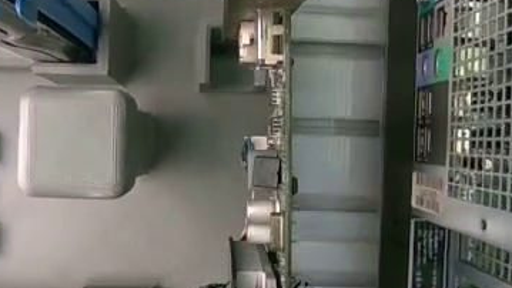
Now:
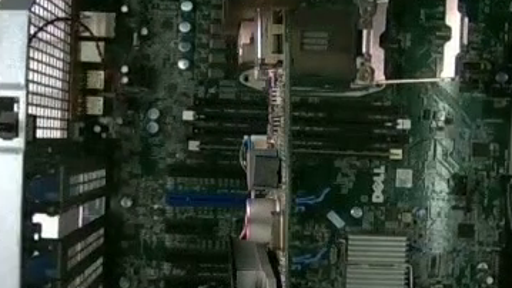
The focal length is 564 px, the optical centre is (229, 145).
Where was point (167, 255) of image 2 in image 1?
out of view
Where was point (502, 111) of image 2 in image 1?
out of view
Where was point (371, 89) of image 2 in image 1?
out of view
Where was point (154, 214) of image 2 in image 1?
out of view
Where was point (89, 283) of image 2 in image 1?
out of view
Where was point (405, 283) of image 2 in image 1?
out of view
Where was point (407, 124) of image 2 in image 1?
out of view
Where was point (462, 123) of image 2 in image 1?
out of view
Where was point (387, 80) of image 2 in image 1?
out of view
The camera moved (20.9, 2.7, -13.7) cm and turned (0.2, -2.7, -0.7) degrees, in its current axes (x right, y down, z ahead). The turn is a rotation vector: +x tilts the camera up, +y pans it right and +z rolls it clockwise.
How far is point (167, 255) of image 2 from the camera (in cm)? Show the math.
In image 1: out of view, so can't triangulate
Depth ≈ 40.6 cm
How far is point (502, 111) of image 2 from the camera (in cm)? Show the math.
In image 1: out of view, so can't triangulate
Depth ≈ 39.8 cm
